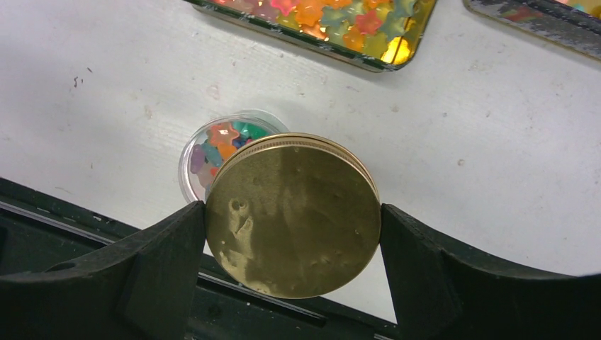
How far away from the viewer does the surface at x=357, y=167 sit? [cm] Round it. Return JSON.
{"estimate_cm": 13}
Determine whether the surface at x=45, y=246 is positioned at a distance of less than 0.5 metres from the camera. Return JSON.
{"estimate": true}
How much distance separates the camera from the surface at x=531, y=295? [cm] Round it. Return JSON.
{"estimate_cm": 5}
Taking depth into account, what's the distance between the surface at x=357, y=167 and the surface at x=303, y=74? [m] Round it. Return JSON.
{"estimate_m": 0.15}
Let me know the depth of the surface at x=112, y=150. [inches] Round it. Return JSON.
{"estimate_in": 11}
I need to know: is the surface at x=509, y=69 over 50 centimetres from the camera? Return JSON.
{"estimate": false}
